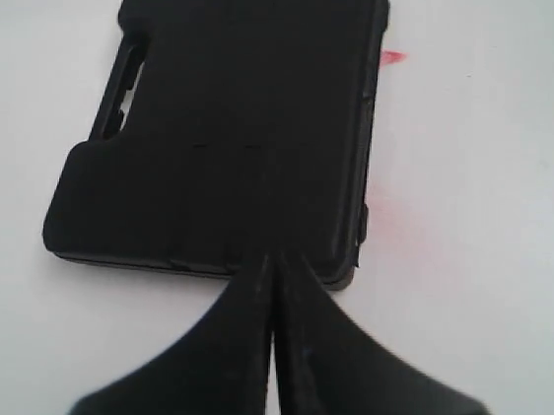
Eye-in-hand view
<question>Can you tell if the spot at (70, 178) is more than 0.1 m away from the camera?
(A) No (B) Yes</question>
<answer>B</answer>
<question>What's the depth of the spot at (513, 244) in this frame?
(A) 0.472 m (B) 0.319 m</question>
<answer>B</answer>
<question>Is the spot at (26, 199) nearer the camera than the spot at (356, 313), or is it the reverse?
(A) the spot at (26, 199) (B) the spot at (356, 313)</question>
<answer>B</answer>
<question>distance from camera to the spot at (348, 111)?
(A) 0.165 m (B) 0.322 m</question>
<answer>B</answer>
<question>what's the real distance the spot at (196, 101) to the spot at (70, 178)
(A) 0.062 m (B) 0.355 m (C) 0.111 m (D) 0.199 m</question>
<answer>C</answer>
